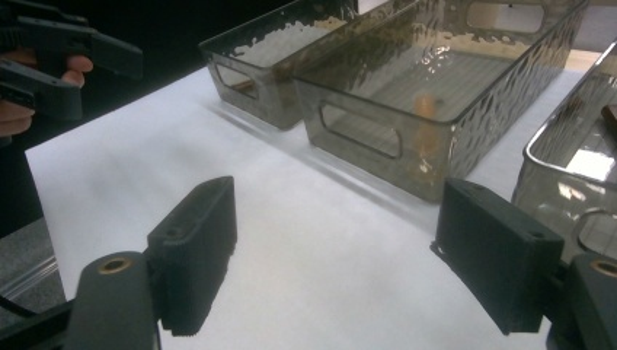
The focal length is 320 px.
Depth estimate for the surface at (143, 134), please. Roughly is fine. Roughly 413mm
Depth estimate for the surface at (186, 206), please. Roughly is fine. Roughly 78mm
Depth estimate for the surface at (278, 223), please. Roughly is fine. Roughly 260mm
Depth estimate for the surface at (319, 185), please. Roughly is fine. Roughly 284mm
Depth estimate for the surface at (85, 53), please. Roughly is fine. Roughly 249mm
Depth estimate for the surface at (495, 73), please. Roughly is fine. Roughly 361mm
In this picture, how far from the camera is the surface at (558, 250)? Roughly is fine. Roughly 66mm
